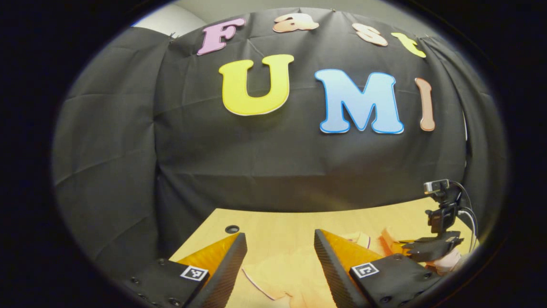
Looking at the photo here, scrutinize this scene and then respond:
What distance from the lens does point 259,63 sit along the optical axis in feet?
1.99

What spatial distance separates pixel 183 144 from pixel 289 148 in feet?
1.75

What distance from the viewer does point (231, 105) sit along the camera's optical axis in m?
0.63

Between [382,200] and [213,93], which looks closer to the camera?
[382,200]

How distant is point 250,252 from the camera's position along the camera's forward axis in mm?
391

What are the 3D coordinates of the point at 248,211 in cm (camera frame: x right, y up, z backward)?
(-11.5, -29.9, -65.1)

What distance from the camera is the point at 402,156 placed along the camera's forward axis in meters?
0.51

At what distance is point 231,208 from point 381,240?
674 mm

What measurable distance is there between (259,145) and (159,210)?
30.27 inches

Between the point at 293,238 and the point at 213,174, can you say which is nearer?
the point at 293,238

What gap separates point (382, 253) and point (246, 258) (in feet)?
1.43

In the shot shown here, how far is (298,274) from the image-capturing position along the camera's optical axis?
0.28 meters

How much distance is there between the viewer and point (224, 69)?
627mm

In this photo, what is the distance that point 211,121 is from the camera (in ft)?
2.17

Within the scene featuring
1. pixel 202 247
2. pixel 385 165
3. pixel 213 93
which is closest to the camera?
pixel 202 247

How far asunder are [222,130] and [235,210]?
426 millimetres

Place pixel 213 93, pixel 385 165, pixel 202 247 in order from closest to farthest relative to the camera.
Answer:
pixel 202 247, pixel 385 165, pixel 213 93

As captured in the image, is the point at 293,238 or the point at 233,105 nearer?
the point at 293,238

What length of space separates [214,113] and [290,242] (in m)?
0.68

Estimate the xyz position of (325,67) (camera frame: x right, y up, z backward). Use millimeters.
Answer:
(224, 438, -548)

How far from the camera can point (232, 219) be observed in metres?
0.59

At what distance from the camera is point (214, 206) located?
2.289ft

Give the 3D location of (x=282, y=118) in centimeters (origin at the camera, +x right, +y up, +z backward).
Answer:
(3.5, 16.6, -61.1)
